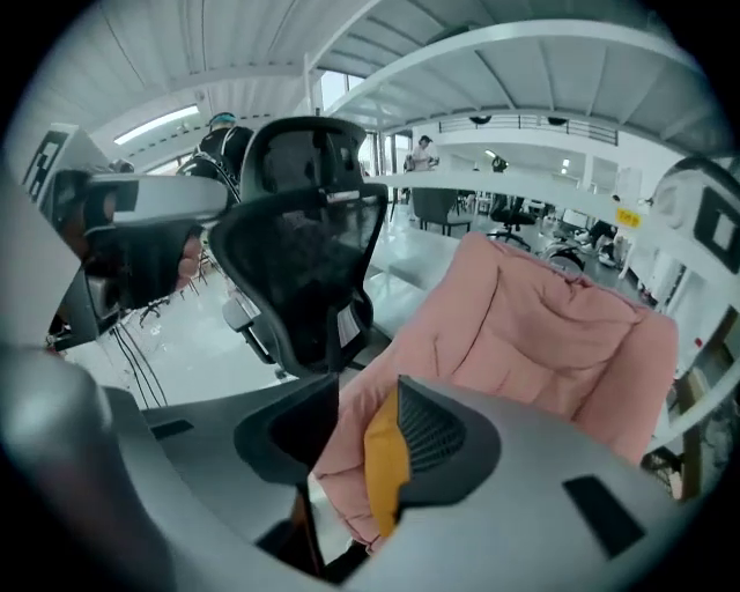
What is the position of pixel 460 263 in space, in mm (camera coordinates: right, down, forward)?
(232, -76, 410)

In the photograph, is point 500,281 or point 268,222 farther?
point 500,281

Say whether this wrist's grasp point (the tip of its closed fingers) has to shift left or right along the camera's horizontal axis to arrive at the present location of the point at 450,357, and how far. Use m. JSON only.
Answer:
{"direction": "right", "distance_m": 0.213}

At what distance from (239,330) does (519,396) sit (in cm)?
87.8

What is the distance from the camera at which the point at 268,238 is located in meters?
0.308

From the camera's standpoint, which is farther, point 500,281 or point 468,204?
point 468,204

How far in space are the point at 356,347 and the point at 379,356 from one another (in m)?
0.282

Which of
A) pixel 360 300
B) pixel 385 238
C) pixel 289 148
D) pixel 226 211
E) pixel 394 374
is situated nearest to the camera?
pixel 226 211

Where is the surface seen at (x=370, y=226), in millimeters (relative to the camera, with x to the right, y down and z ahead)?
(5, -216, 543)

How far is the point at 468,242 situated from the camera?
0.417 meters

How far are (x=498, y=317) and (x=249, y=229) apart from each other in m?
0.573

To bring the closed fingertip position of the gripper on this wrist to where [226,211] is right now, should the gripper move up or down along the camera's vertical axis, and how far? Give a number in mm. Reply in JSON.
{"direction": "up", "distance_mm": 189}

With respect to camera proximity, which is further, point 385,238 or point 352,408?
point 385,238

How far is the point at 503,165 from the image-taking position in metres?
1.472

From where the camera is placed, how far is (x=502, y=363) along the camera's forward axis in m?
0.355

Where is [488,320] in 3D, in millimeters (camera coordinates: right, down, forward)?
(305, 71, 393)

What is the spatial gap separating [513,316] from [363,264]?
1.638ft

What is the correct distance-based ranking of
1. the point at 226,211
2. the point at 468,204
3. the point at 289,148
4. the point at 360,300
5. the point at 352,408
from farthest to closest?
the point at 468,204 → the point at 360,300 → the point at 352,408 → the point at 289,148 → the point at 226,211

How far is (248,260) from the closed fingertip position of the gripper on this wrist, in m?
0.323

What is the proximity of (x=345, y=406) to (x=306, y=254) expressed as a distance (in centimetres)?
36.0

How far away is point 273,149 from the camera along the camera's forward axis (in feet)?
0.822

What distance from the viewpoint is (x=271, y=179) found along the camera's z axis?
0.280 metres

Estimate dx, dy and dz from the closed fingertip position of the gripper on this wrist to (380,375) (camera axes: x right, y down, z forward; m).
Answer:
(0.035, 0.141, 0.282)

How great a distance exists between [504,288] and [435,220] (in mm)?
1071

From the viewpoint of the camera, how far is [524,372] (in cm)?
32.5

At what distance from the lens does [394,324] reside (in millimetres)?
1130

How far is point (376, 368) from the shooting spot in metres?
0.398
